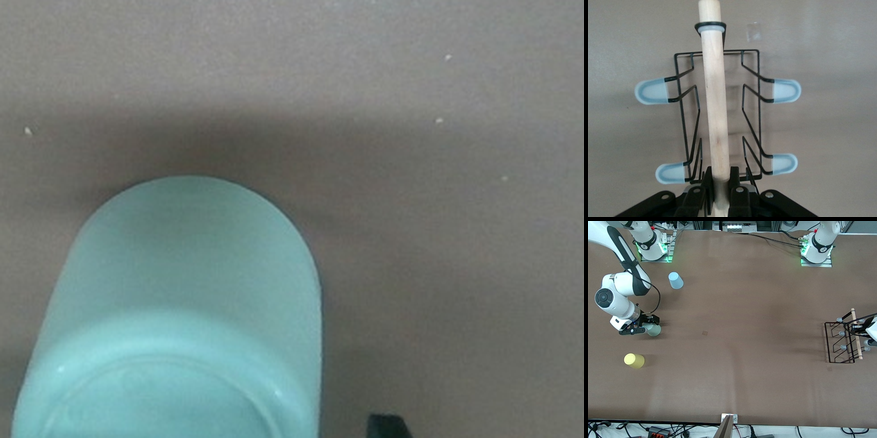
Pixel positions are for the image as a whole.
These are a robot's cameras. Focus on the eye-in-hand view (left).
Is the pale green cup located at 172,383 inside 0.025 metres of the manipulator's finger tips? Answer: nope
